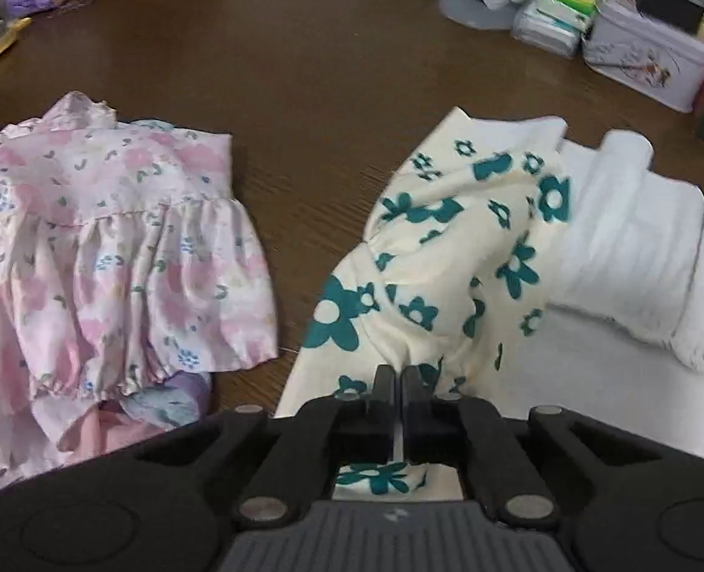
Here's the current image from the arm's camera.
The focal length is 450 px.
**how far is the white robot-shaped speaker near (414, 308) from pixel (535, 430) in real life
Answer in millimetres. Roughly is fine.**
This photo doesn't show any white robot-shaped speaker.

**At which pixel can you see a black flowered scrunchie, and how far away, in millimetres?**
The camera can't see the black flowered scrunchie from here.

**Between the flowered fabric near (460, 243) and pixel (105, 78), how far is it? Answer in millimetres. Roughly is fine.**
approx. 381 mm

